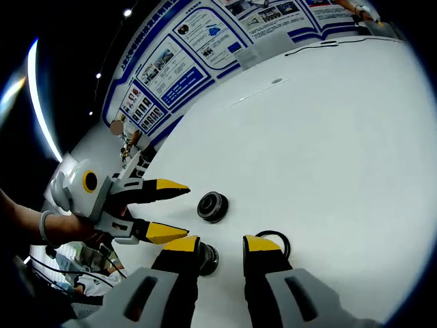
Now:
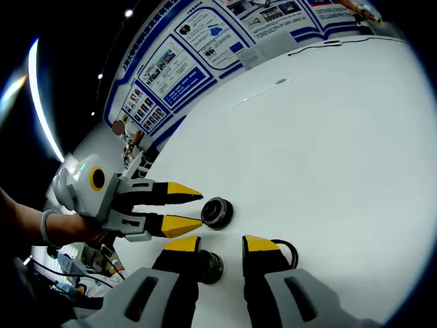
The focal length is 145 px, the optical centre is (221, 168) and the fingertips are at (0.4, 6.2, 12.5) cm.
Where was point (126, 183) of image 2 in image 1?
[118, 185]
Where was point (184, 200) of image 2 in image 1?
[173, 195]
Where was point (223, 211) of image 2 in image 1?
[219, 204]
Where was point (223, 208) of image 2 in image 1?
[218, 201]
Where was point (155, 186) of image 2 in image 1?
[145, 184]
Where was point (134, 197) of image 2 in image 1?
[126, 196]
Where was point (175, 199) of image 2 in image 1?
[165, 195]
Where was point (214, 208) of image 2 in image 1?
[209, 202]
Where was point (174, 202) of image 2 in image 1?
[164, 198]
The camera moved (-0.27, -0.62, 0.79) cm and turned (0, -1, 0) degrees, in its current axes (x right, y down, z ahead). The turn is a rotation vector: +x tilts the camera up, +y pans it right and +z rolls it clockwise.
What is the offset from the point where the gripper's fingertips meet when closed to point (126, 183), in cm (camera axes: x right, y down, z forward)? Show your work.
Same point in image 1: (118, 185)
Lens distortion: too large to triangulate
Depth ≈ 17.6 cm
Right of the camera ≈ -13.6 cm
Down from the camera ≈ 2.1 cm
Offset = (right, down, depth) - fingertips = (-13.6, 2.1, 17.6) - (0.4, 6.2, 12.5) = (-14.0, -4.1, 5.1) cm
Between the fingers? no
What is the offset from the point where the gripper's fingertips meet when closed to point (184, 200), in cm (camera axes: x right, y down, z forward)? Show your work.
Same point in image 1: (173, 195)
Lens distortion: small
Corrected for the turn = (173, 195) rotated by (0, 1, 0) degrees = (176, 195)
Parallax in x = 176 - 184 = -8 px, too small to triangulate
Depth ≈ 18.0 cm
Right of the camera ≈ -4.8 cm
Down from the camera ≈ 4.1 cm
Offset = (right, down, depth) - fingertips = (-4.8, 4.1, 18.0) - (0.4, 6.2, 12.5) = (-5.2, -2.1, 5.5) cm
Between the fingers? no
